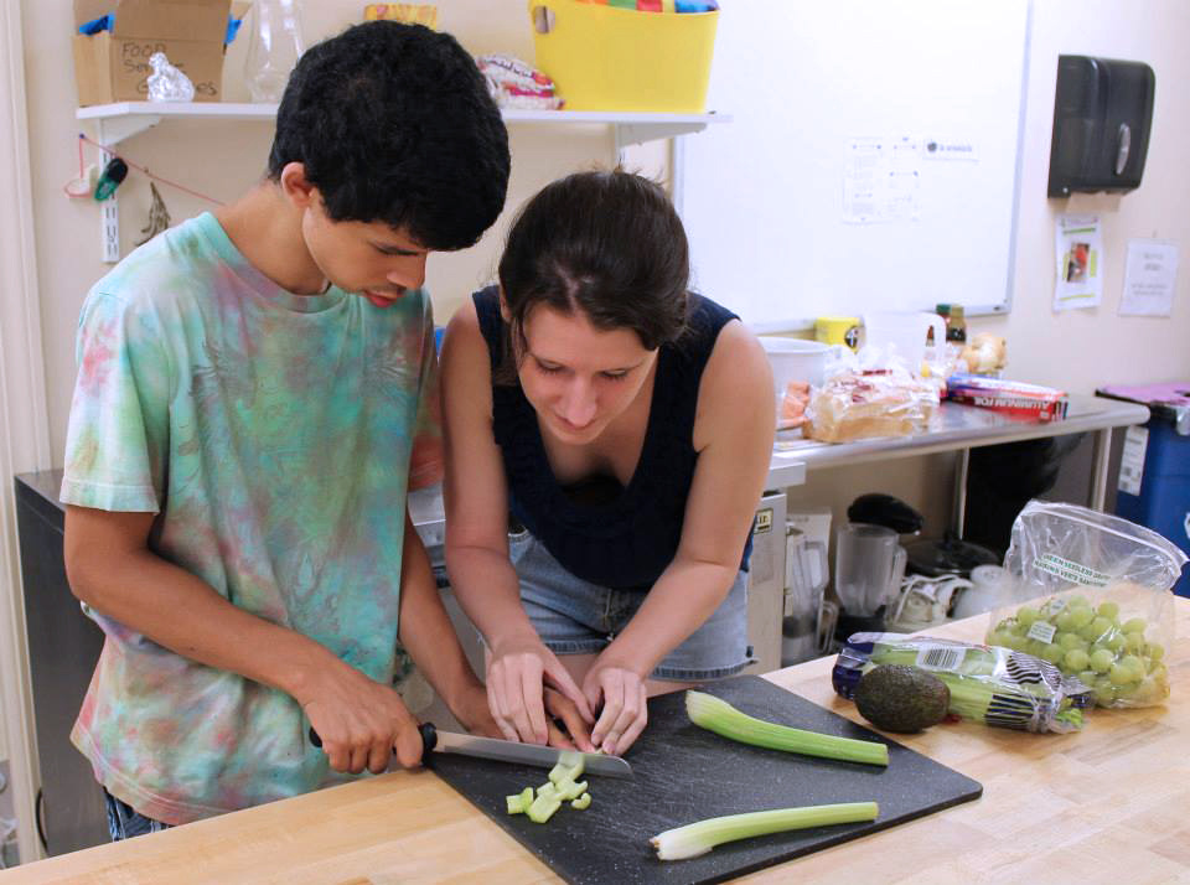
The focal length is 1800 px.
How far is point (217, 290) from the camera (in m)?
1.789
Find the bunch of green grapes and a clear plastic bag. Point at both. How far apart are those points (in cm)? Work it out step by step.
Bunch of green grapes: pixel (1091, 648), depth ≈ 195.2 cm
Clear plastic bag: pixel (974, 681), depth ≈ 190.1 cm
Gap in the image plane ≈ 14.0 cm
Depth gap = 195.2 − 190.1 = 5.1 cm
Total distance = √(gap in the image plane² + depth gap²) = √(14.0² + 5.1²) = 14.9 cm
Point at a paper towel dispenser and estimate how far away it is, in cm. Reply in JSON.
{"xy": [1100, 124], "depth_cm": 409.1}
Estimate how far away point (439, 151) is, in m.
1.654
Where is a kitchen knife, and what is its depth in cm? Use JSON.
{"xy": [511, 752], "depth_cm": 180.0}
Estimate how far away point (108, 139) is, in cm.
269.1
